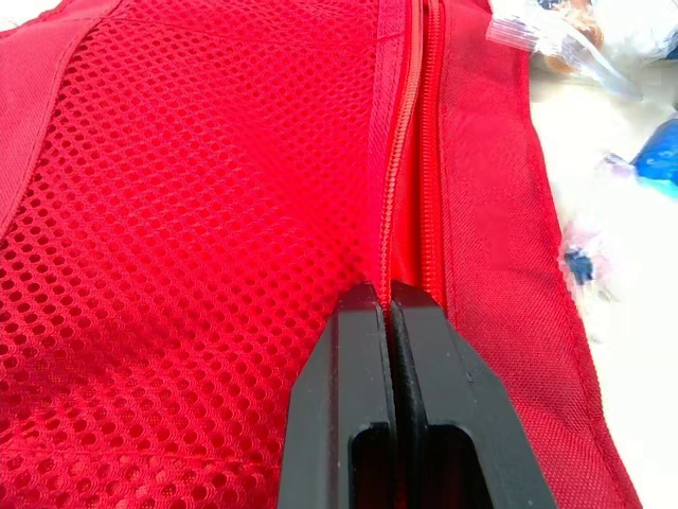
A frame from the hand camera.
Report the point-to-point distance between the surface at 551,434 and the surface at 317,22. [cm] Roughly is fine.
It comes to 15 cm.
How far off is the surface at 396,77 from whoever took this picture in cm? Roughly is fine.
I'd estimate 13 cm.
Which is the more faraway one, the surface at 551,434 or the surface at 89,111?
It's the surface at 89,111.
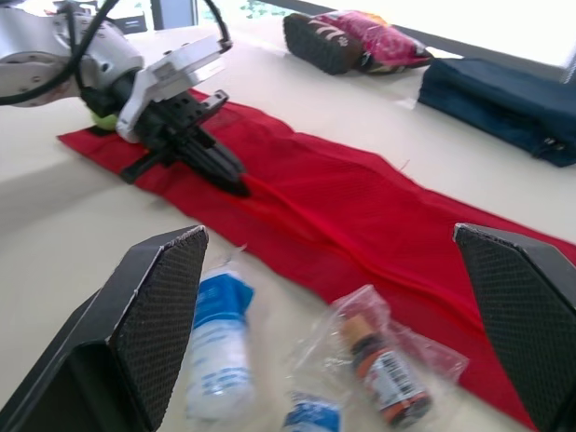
Report the point-to-point distance between the surface at 569,314 and the surface at 153,352. [cm] Roughly is fine.
It comes to 7 cm.
How far off is the surface at 166,240 from whoever took this picture in cm? Roughly is fine.
I'd estimate 8 cm.
Which is the more faraway one, the surface at 569,314 or the surface at 341,88?
It's the surface at 341,88.
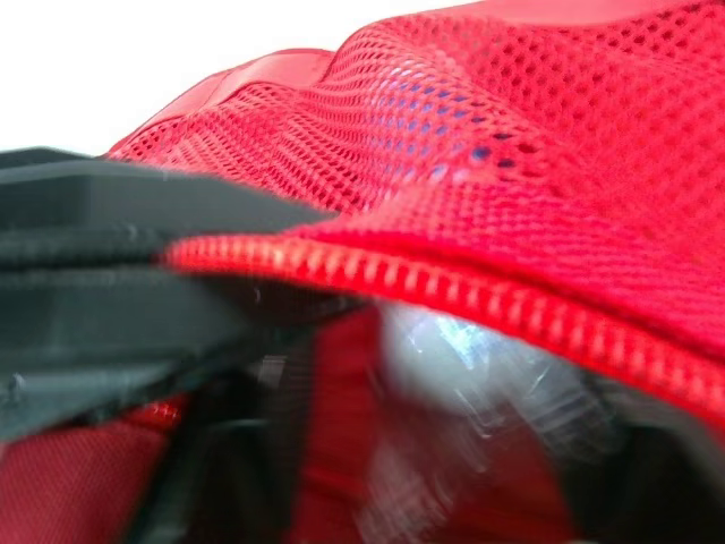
Report the point-to-point distance between the surface at 605,460 and the surface at 257,455. [cm] Roughly is fine.
It comes to 5 cm.
How far off is the surface at 605,460 from whoever took this picture in cm? Roughly is fine.
I'd estimate 6 cm.
Which is the more faraway one, the surface at 257,455 or the surface at 620,119?
It's the surface at 620,119.
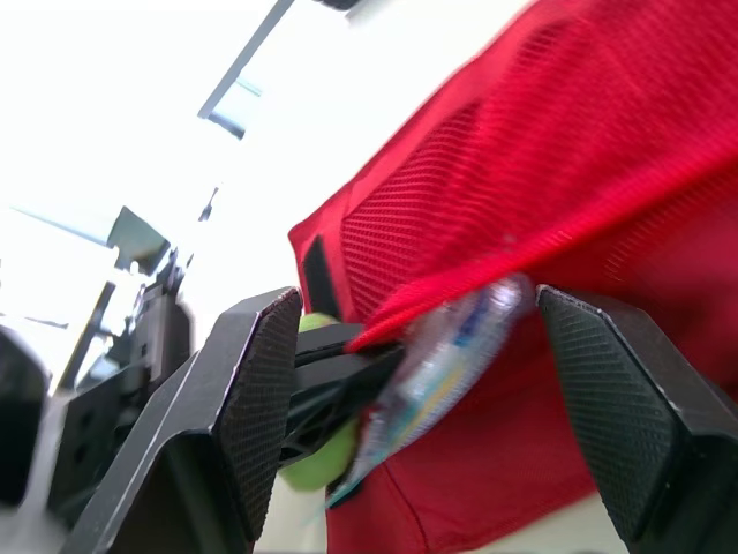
Report the point-to-point distance between the surface at 725,308 and the surface at 619,269. [cm] Roughly is fine.
It comes to 2 cm.
How far off is the surface at 619,269 from whoever took this picture in cm? Roughly is fine.
I'd estimate 9 cm.
Which is the more faraway one, the surface at 333,357 or the surface at 721,296?
It's the surface at 333,357.
